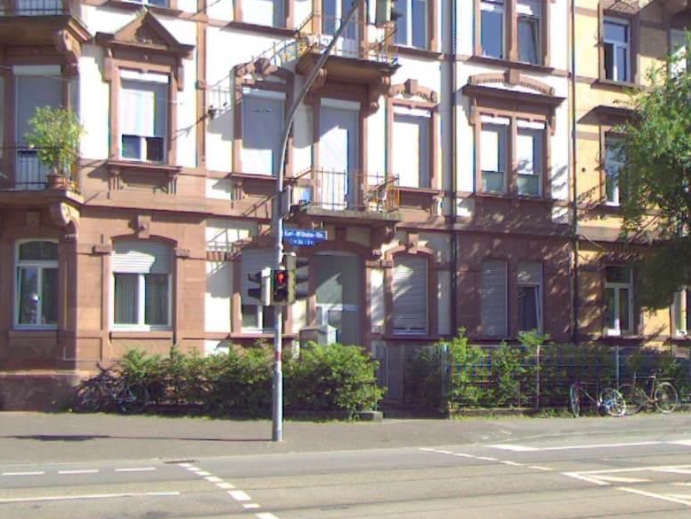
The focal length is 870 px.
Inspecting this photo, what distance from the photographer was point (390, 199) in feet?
73.9

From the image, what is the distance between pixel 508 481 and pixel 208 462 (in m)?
4.37

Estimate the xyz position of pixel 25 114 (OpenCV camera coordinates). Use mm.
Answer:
(-7272, -3135, 20343)

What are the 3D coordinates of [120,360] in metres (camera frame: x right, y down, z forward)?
(-5.03, 2.18, 19.67)

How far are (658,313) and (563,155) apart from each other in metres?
5.55

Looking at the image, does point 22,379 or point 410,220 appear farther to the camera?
point 410,220

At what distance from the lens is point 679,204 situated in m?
20.7

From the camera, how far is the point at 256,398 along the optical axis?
1851 cm

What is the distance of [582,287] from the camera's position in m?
25.0

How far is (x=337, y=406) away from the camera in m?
17.9

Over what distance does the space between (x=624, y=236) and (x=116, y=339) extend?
14660 millimetres

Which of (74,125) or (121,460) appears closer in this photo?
(121,460)

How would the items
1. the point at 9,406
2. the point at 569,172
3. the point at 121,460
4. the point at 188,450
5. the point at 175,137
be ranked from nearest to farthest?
the point at 121,460
the point at 188,450
the point at 9,406
the point at 175,137
the point at 569,172

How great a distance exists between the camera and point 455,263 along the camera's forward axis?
76.6 ft

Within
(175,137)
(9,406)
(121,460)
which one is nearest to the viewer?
(121,460)

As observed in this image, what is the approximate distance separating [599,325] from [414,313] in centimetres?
587

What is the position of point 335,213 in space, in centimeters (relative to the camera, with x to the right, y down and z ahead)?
(-23, -106, 2165)

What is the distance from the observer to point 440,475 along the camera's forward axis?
32.6 ft

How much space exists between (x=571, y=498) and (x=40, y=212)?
1493 centimetres

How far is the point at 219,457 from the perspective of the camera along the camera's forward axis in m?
12.7

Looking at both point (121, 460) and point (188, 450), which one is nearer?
point (121, 460)

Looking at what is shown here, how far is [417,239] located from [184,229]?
20.3 feet

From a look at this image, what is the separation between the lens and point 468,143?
78.2ft
